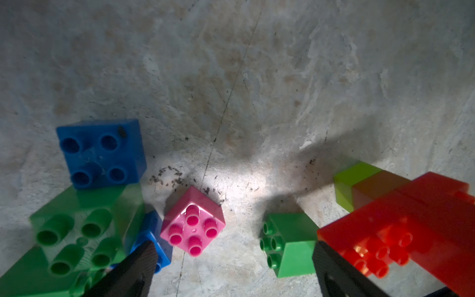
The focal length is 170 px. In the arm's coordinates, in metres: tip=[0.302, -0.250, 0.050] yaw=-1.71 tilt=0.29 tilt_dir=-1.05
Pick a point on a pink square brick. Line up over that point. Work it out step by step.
Pink square brick: at (193, 221)
Spot straight below the gripper: (221, 200)
Offset right in the picture: about -0.022 m
Offset up in the picture: about 0.001 m
Picture right, in the arm's axes = (cos(yaw), sin(yaw)) = (cos(-1.71), sin(-1.71)) = (-0.139, -0.990)
Picture up, in the arm's axes = (-sin(yaw), cos(yaw)) = (0.990, -0.139)
Move = offset right * picture right + offset up * picture up = -0.022 * (-0.139, -0.990) + 0.001 * (0.990, -0.139) = (0.004, 0.022) m
Target = tip + move = (0.302, -0.250) + (0.004, 0.022) = (0.306, -0.228) m
Length of the move = sqrt(0.004^2 + 0.022^2) = 0.022 m
Lined up already (within 0.02 m)? 0.022 >= 0.02, so no
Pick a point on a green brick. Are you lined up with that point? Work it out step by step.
Green brick: at (287, 242)
Spot straight below the gripper: (221, 200)
Offset right in the picture: about 0.043 m
Offset up in the picture: about -0.021 m
Picture right, in the arm's axes = (cos(yaw), sin(yaw)) = (cos(-1.71), sin(-1.71)) = (-0.139, -0.990)
Picture up, in the arm's axes = (-sin(yaw), cos(yaw)) = (0.990, -0.139)
Move = offset right * picture right + offset up * picture up = 0.043 * (-0.139, -0.990) + (-0.021) * (0.990, -0.139) = (-0.027, -0.040) m
Target = tip + move = (0.302, -0.250) + (-0.027, -0.040) = (0.275, -0.290) m
Length of the move = sqrt((-0.027)^2 + (-0.040)^2) = 0.048 m
Lined up (within 0.02 m)? 0.048 >= 0.02, so no
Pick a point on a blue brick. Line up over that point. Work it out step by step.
Blue brick: at (101, 146)
Spot straight below the gripper: (221, 200)
Offset right in the picture: about -0.064 m
Offset up in the picture: about 0.054 m
Picture right, in the arm's axes = (cos(yaw), sin(yaw)) = (cos(-1.71), sin(-1.71)) = (-0.139, -0.990)
Picture up, in the arm's axes = (-sin(yaw), cos(yaw)) = (0.990, -0.139)
Move = offset right * picture right + offset up * picture up = -0.064 * (-0.139, -0.990) + 0.054 * (0.990, -0.139) = (0.062, 0.056) m
Target = tip + move = (0.302, -0.250) + (0.062, 0.056) = (0.364, -0.194) m
Length of the move = sqrt(0.062^2 + 0.056^2) = 0.084 m
Lined up already (within 0.02 m)? 0.084 >= 0.02, so no
